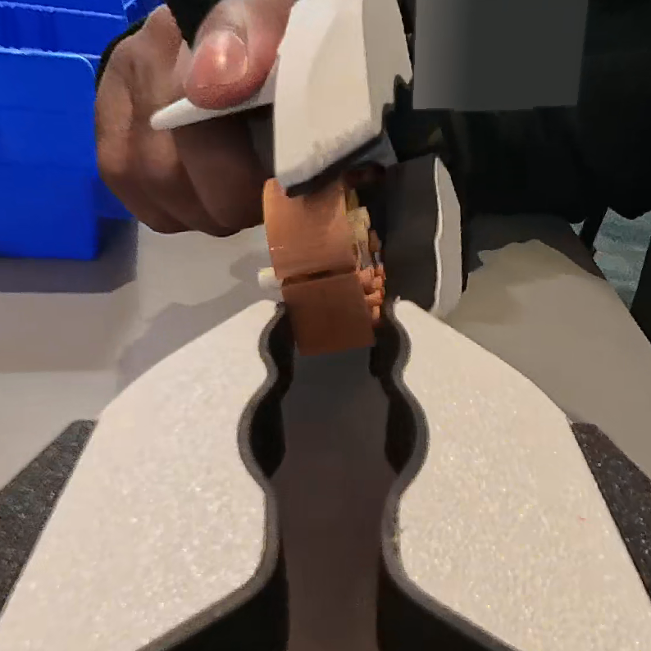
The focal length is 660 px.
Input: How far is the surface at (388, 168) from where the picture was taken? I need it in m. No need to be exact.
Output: 0.20
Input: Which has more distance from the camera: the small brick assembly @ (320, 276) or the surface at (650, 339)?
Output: surface at (650, 339)
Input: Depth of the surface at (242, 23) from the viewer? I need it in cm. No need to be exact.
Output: 16
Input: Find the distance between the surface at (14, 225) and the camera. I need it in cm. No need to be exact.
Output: 32
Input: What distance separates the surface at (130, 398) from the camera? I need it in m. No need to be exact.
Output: 0.10
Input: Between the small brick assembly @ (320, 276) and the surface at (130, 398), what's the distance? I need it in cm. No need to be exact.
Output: 4
